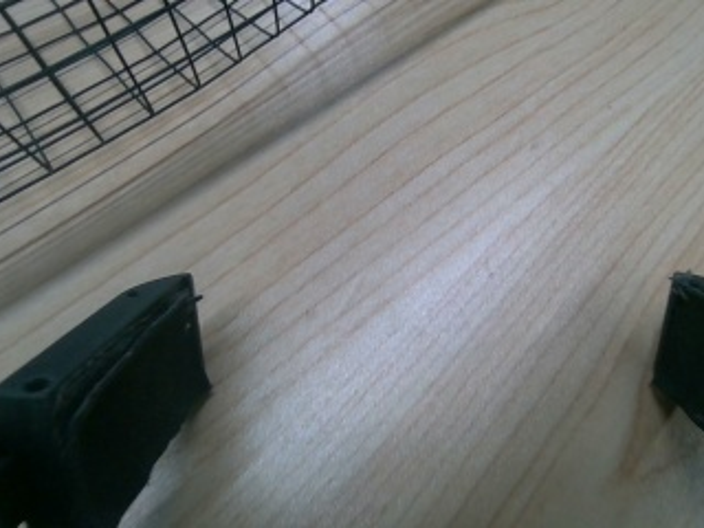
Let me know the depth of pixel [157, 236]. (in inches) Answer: 4.4 inches
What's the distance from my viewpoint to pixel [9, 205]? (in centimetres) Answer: 11.9 centimetres
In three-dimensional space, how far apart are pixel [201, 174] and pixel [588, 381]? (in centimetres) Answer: 9.9 centimetres
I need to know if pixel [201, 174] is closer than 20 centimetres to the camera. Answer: Yes
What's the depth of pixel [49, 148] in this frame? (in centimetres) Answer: 12.6 centimetres
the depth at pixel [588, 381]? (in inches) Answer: 3.7 inches
